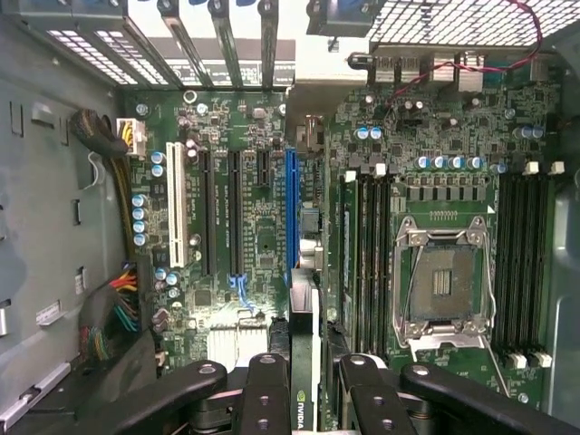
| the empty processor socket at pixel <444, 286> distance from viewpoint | 27.5cm |
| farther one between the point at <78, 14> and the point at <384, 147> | the point at <384, 147> |
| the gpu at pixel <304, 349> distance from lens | 12.6cm |
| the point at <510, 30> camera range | 20.2cm |
